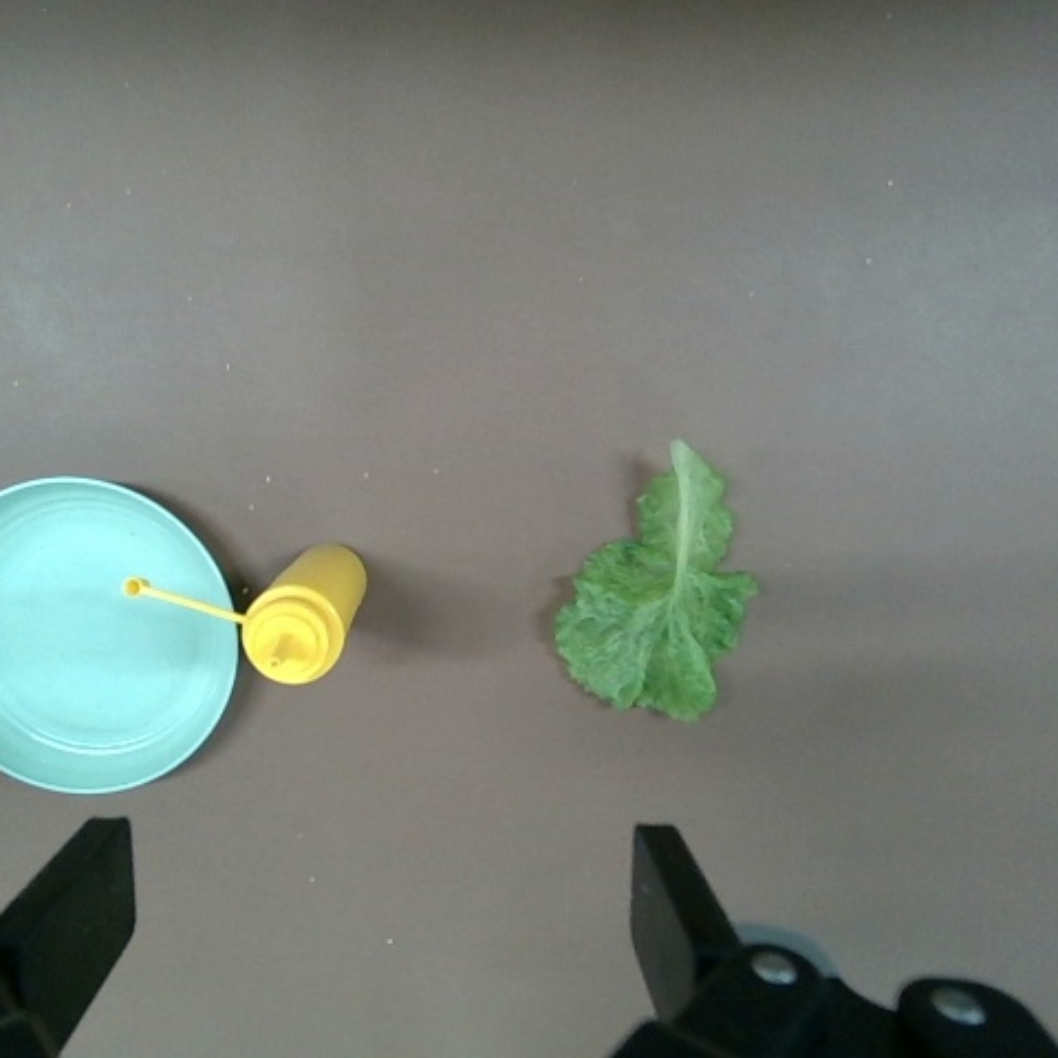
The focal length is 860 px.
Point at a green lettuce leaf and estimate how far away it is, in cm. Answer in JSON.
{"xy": [662, 605], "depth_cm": 51.6}
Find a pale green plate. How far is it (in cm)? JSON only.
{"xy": [67, 638], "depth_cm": 53.8}
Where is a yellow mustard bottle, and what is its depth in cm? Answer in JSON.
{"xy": [303, 613], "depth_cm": 38.9}
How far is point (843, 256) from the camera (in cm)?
50.9
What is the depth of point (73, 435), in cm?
52.6
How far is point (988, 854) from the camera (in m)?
0.558
